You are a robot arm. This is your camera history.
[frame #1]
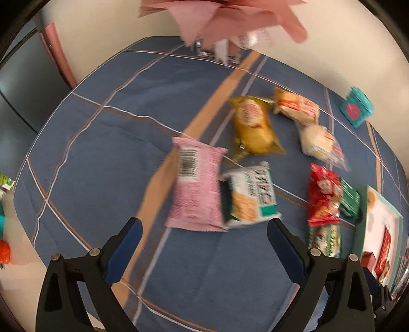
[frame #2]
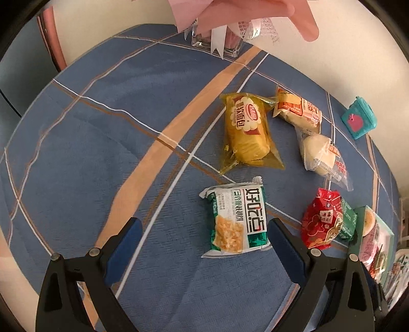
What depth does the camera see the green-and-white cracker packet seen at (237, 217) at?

The depth of the green-and-white cracker packet seen at (237, 217) is 0.130m.

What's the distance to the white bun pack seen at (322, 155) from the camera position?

Seen from the camera, the white bun pack seen at (322, 155) lies at a depth of 0.152m.

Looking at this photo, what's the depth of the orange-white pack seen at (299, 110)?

The camera depth at the orange-white pack seen at (299, 110) is 0.179m.

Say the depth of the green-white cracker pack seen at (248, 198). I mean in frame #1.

Judging by eye, the green-white cracker pack seen at (248, 198) is 0.160m from the camera.

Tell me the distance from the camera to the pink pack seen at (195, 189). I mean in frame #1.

From the lens, the pink pack seen at (195, 189) is about 0.154m away.

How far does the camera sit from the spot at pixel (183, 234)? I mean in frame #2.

Along the camera's viewing axis, the spot at pixel (183, 234) is 0.142m out.

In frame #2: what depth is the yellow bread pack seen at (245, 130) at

The distance between the camera and the yellow bread pack seen at (245, 130) comes out to 0.140m.

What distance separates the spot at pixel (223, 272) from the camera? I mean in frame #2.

The estimated depth of the spot at pixel (223, 272) from the camera is 0.133m.

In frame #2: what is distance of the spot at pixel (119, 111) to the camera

The camera sees the spot at pixel (119, 111) at a depth of 0.175m.

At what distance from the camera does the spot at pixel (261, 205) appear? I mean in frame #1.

The spot at pixel (261, 205) has a depth from the camera of 0.157m.

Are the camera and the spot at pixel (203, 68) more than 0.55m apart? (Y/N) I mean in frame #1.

N.

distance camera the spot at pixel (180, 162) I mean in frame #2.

From the lens, the spot at pixel (180, 162) is about 0.164m away.

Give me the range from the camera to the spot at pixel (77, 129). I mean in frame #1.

The z-distance from the camera to the spot at pixel (77, 129) is 0.219m.

